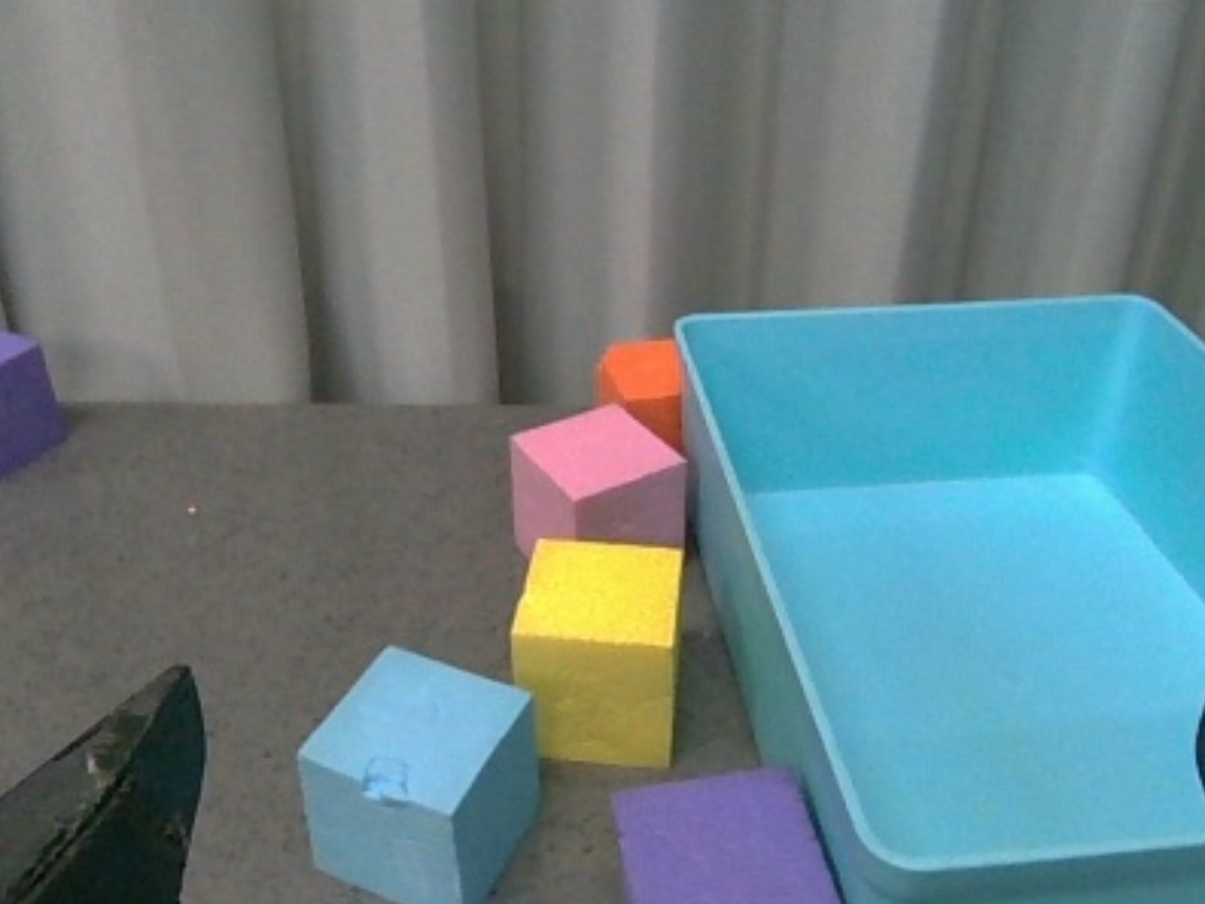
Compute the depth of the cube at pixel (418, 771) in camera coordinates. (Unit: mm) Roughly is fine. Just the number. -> 394
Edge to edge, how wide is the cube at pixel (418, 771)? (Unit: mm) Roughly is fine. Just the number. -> 85
